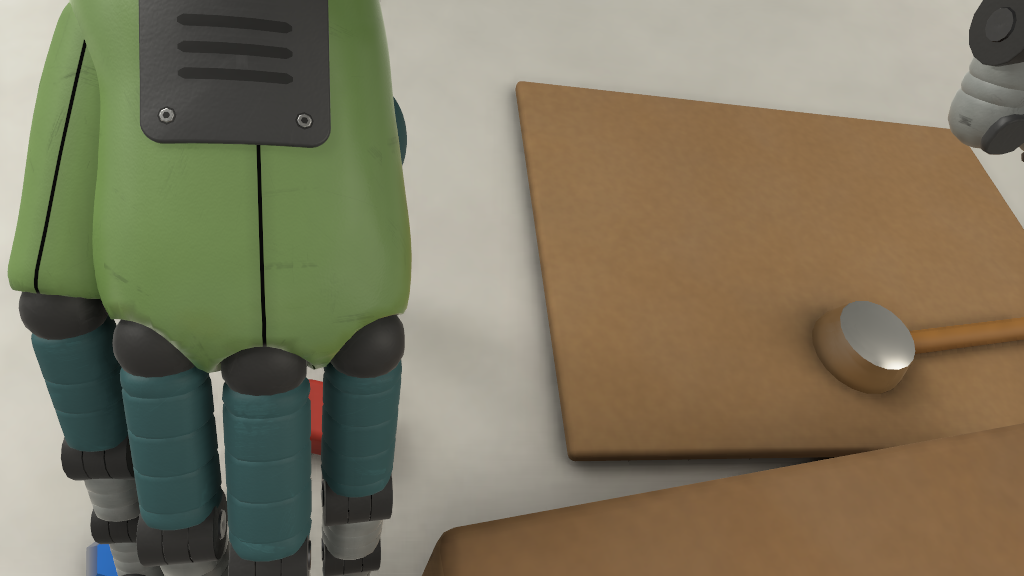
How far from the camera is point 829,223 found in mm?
368

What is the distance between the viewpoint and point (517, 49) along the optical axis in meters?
0.41

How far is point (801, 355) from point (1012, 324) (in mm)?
122

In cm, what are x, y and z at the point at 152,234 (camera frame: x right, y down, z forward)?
(-6.6, -1.0, 12.6)

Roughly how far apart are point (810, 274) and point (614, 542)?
0.22 meters

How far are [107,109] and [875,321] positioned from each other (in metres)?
0.30

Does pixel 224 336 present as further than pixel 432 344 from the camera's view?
No

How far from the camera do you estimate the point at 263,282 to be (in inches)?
5.11

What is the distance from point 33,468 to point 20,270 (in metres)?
0.13

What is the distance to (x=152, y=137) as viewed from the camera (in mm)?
126

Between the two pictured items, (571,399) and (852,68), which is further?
(852,68)

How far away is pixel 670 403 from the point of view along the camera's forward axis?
0.28 m

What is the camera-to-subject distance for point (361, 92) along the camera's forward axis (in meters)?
0.14

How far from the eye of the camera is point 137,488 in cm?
14.3

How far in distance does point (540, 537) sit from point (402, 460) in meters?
0.09

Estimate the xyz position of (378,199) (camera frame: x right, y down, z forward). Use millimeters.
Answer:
(-27, -18, 140)

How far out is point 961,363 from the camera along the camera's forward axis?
0.33m

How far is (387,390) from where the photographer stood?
0.491ft

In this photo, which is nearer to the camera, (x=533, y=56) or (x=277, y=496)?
(x=277, y=496)

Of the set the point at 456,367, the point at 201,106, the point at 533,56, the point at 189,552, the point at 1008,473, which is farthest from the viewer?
the point at 533,56

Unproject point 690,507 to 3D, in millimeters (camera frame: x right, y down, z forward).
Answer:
(50, 62, 191)

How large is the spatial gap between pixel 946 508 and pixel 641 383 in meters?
0.11

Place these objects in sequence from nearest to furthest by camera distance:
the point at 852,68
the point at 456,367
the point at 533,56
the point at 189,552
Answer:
the point at 189,552 < the point at 456,367 < the point at 533,56 < the point at 852,68
